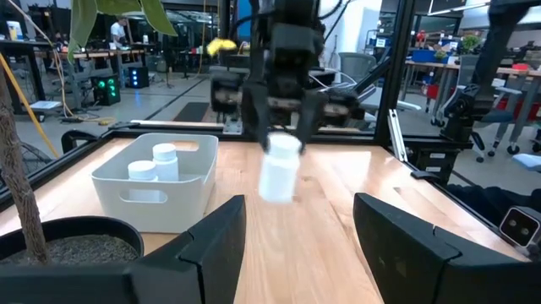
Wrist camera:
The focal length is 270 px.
Going by the hand-eye camera, the hand must shift toward the plant pot at (79, 226) down.
Right now, the bottle at (281, 165) is seventeen centimetres from the gripper tips.
The side of the gripper that the plant pot at (79, 226) is on is the left.
